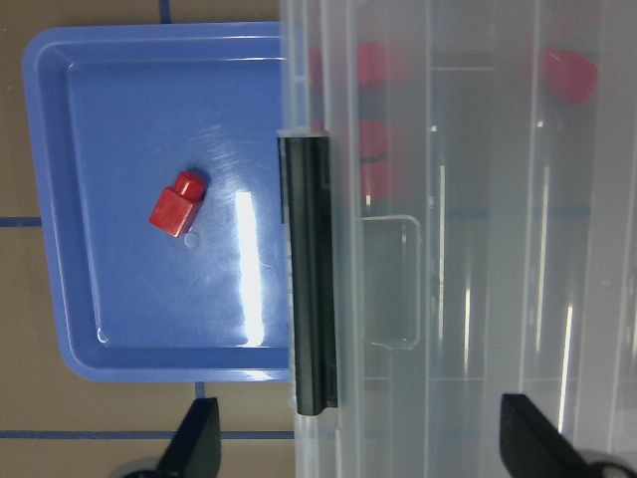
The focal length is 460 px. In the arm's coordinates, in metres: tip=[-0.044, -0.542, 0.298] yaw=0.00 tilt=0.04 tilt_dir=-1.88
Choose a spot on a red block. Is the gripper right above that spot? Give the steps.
Red block: at (180, 201)
Spot straight below the gripper: (339, 254)
Gap right in the image ≈ -0.143 m
Gap up in the image ≈ 0.057 m
Image right, in the arm's axes = (cos(yaw), sin(yaw)) = (cos(0.00), sin(0.00)) = (1.000, 0.000)
Image up, in the arm's axes = (-sin(yaw), cos(yaw)) = (0.000, 1.000)
Move = gap right × image right + gap up × image up = -0.143 × (1.000, 0.000) + 0.057 × (0.000, 1.000) = (-0.143, 0.057) m
New position = tip + move = (-0.044, -0.542) + (-0.143, 0.057) = (-0.187, -0.485) m
Distance to move = √((-0.143)² + 0.057²) = 0.154 m
Lined up (within 0.02 m)? 0.154 ≥ 0.02, so no
